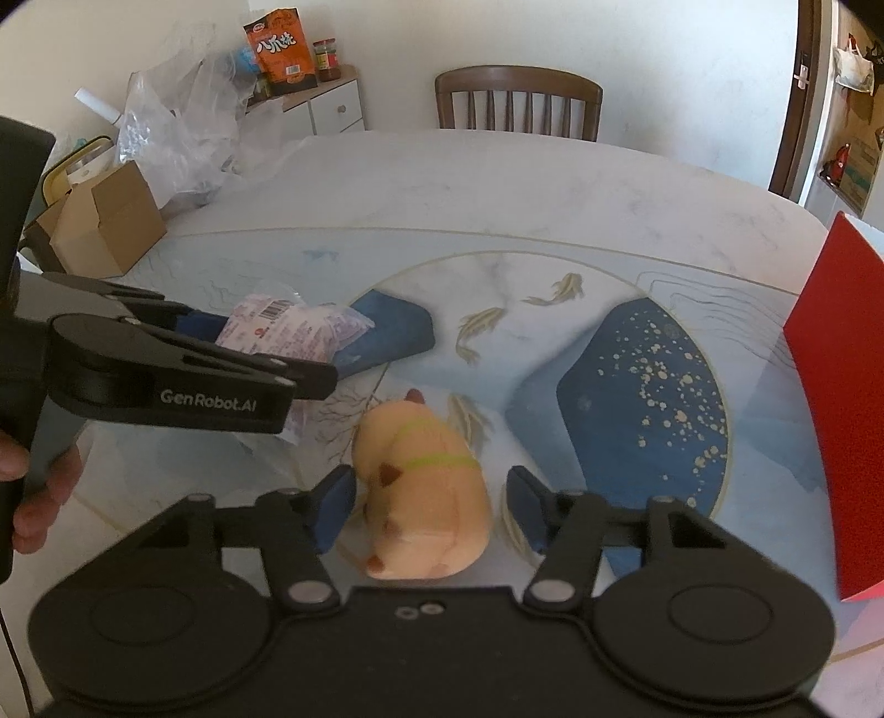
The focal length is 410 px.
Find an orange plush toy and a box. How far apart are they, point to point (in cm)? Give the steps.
Orange plush toy: at (428, 510), depth ~ 11.4 cm
Box: at (105, 225), depth ~ 30.7 cm
Gap across the image ~ 39.7 cm
Depth gap = 30.7 - 11.4 = 19.3 cm
Total distance = sqrt(gap across the image**2 + depth gap**2) = sqrt(39.7**2 + 19.3**2) = 44.1 cm
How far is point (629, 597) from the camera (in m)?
0.05
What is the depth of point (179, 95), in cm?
39.8
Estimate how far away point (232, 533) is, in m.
0.08
